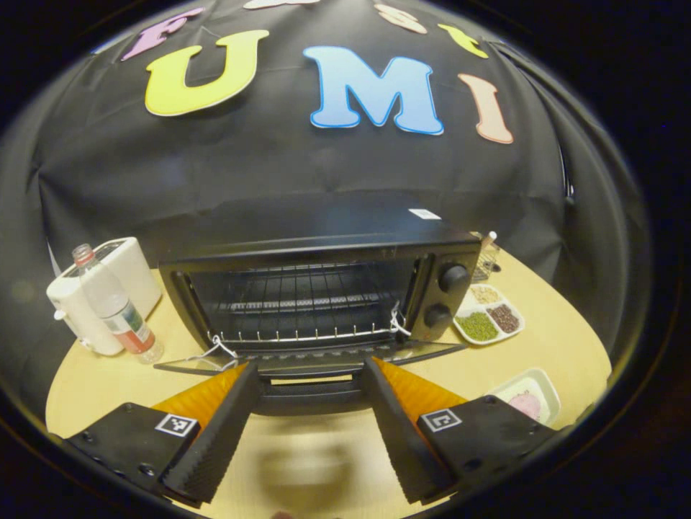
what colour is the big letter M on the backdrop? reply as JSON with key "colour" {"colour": "blue"}
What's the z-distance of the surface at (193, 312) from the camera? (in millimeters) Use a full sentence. The surface at (193, 312) lies at roughly 220 mm from the camera.
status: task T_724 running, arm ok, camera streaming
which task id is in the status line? T_724
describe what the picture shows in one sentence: A fisheye view of a two-jaw gripper in front of a black toaster oven with its door open, on a pale wooden table with a white toaster, a plastic bottle and food trays, against a black backdrop with colourful letters.
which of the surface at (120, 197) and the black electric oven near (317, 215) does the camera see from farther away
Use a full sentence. Of the surface at (120, 197) and the black electric oven near (317, 215), the one farther from the camera is the surface at (120, 197).
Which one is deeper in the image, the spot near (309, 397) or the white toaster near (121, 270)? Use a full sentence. Given the white toaster near (121, 270) and the spot near (309, 397), the farther one from the lens is the white toaster.
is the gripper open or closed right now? The gripper is open.
